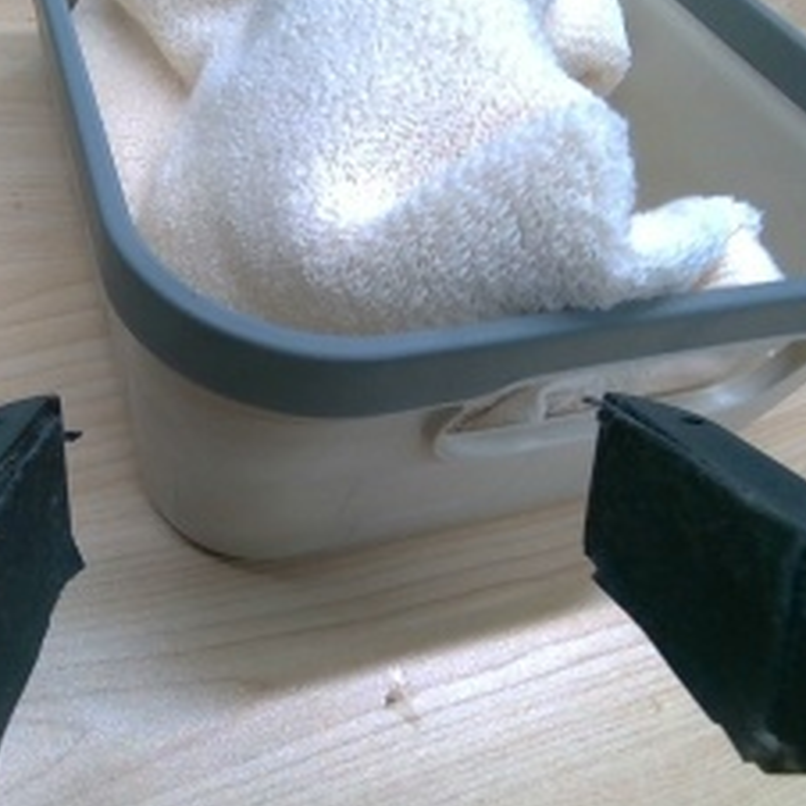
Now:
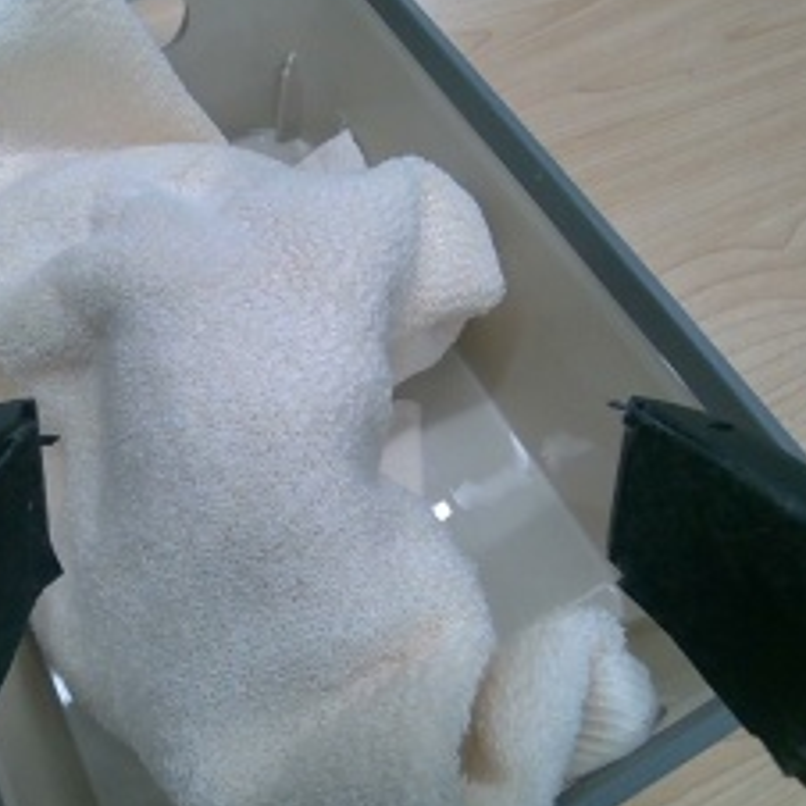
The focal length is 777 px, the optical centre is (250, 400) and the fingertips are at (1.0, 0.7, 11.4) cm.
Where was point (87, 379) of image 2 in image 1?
[242, 6]
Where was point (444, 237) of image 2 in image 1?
out of view
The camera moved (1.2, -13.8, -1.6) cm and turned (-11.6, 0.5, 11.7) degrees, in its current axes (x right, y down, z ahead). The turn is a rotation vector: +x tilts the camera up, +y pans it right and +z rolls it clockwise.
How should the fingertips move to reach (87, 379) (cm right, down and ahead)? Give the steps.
Match in image 1: (242, 6)
Lens distortion: small
With the camera's turn undone = (242, 6) rotated by (11.6, -0.5, -11.7) degrees = (125, -204)
Shift in y = -204 − 379 = -583 px
Pixels from centre = -204 − 400 = -604 px
Depth = (focal length × move down − pixels from centre × move ahead) / shift = (777 × (-13.8) − (-604) × (-1.6)) / (-583) = (-10722.6 − 966.4) / (-583) = -11689 / (-583) = 20.0 cm
Right of the camera = (x − centre x) × depth / focal length = (87 − 250) × 20.0 / 777 = -4.2 cm
Down from the camera = (y − centre y) × depth / focal length = (379 − 400) × 20.0 / 777 = -0.5 cm
Offset = (right, down, depth) − fingertips = (-4.2, -0.5, 20.0) − (1.0, 0.7, 11.4) = (-5.2, -1.2, 8.6) cm
If I closed now, would that point be between the fingertips? no
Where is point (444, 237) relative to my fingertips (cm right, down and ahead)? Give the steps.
Match in image 1: out of view, so can't triangulate
Estimated depth ≈ 21.5 cm
Right of the camera = (x − centre x) × depth / focal length = (444 − 250) × 21.5 / 777 = 5.4 cm
Down from the camera = (y − centre y) × depth / focal length = (237 − 400) × 21.5 / 777 = -4.5 cm
Offset = (right, down, depth) − fingertips = (5.4, -4.5, 21.5) − (1.0, 0.7, 11.4) = (4.4, -5.2, 10.1) cm
If I closed now, would that point be between the fingertips? no
